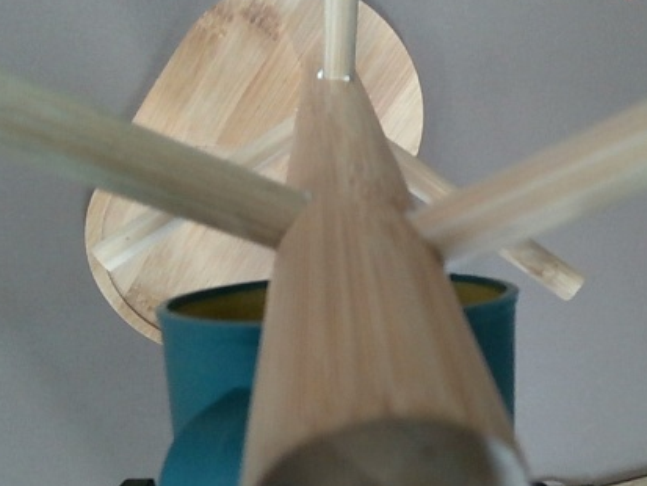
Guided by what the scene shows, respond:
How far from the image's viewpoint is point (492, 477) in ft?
0.140

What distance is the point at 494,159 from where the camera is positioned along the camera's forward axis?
33.4 cm

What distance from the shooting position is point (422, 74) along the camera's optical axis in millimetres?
316

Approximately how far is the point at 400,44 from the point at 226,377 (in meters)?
0.240

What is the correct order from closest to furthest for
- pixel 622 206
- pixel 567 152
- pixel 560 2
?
pixel 567 152 → pixel 560 2 → pixel 622 206

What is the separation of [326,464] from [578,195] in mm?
42

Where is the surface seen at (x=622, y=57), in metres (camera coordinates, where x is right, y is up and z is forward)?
(0.158, 0.098, 0.314)

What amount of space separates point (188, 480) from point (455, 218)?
52mm

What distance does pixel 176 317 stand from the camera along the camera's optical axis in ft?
0.352

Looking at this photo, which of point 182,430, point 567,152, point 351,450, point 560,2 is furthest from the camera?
point 560,2

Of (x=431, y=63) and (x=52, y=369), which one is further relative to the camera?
(x=52, y=369)

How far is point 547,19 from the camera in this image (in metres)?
0.307

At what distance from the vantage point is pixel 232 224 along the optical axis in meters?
0.083

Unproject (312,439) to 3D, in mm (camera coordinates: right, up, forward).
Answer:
(-1, -14, 42)

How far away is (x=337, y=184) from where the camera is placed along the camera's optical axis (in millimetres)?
88

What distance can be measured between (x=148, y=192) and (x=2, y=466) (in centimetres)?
41.4

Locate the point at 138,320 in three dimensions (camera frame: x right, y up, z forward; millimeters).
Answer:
(-107, -46, 360)

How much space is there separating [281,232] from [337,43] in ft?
0.365

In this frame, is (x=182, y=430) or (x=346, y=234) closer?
(x=346, y=234)

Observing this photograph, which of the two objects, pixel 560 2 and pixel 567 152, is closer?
pixel 567 152

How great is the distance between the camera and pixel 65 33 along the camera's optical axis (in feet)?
1.013

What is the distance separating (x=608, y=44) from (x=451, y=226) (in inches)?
11.49

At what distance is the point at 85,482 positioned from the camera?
1.372 ft
